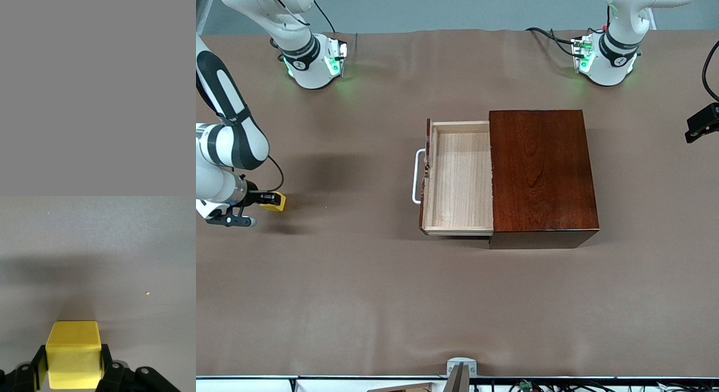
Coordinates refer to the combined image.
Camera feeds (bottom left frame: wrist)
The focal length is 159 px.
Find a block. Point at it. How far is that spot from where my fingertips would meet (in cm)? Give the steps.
Where the fingertips would meet: pixel (74, 352), depth ≈ 16.4 cm
Block: pixel (74, 337), depth ≈ 14.9 cm
Ahead = object depth − fingertip depth = 14.9 − 16.4 = -1.5 cm
Right of the fingertips ≈ 0.1 cm
Down from the fingertips ≈ -2.0 cm
Total distance = √(ahead² + right² + down²) = √((-1.5)² + 0.1² + (-2.0)²) = 2.5 cm
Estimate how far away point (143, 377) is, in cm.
10.0
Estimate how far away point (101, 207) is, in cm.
14.8
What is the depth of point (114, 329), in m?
0.184
